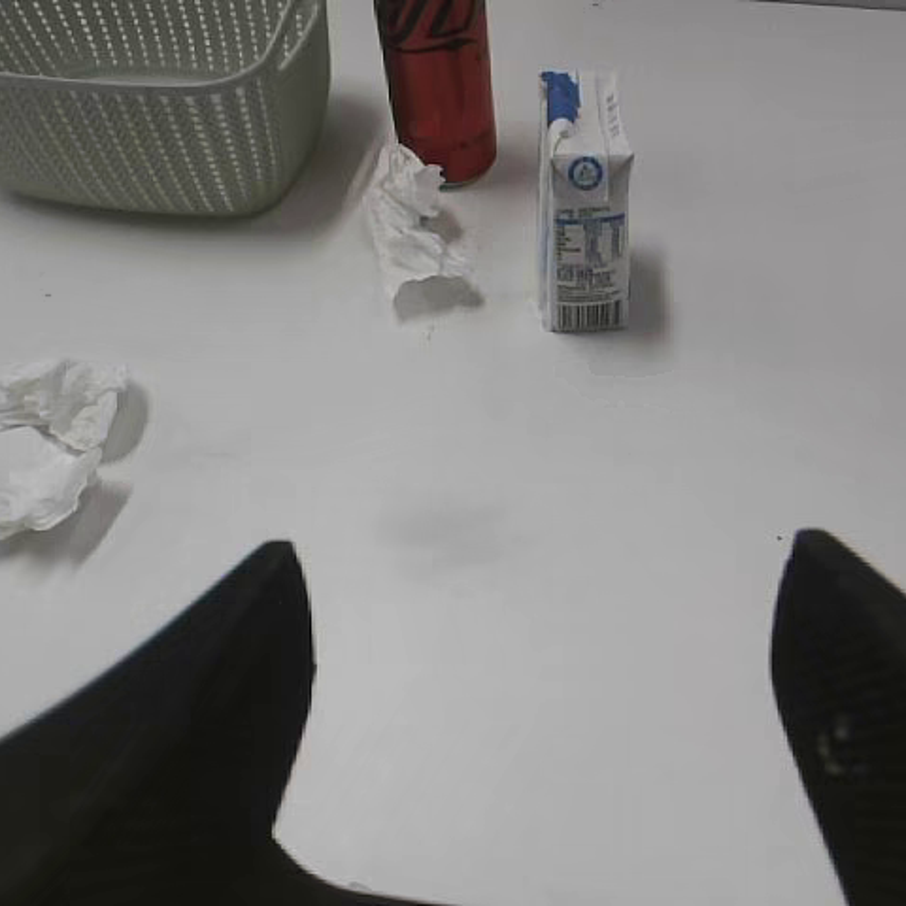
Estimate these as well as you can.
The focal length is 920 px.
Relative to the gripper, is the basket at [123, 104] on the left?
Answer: yes
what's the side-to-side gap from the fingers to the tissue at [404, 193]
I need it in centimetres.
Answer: 6.6 centimetres to the left, more or less.
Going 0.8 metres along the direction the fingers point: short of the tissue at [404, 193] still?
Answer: no
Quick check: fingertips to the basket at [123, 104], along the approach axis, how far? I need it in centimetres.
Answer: Close to 36.2 centimetres.
